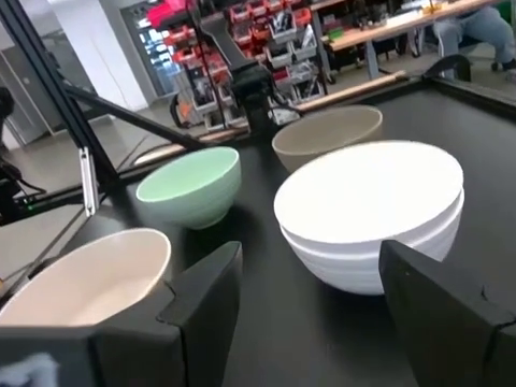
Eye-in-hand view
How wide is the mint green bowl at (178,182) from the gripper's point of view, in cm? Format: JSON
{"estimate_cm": 12.0}
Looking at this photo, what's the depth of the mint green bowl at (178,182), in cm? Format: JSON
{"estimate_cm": 54.0}
